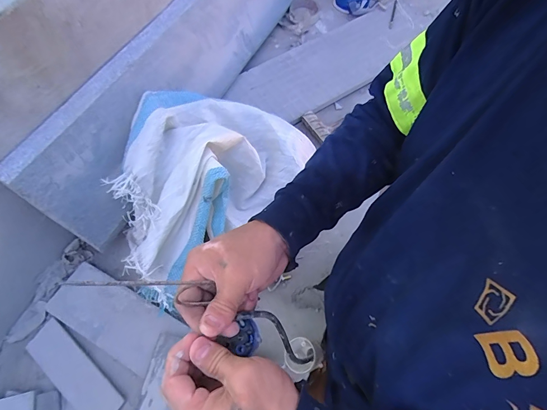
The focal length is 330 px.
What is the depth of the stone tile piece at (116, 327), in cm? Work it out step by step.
Opposite edges: (80, 264), (181, 336)
True size ~ 20.2 cm
Size in the image = sqrt((181 - 80)**2 + (336 - 264)**2) = 124 px
Distance from the camera = focal length * true size / size in the image = 330 * 20.2 / 124 = 53.8 cm
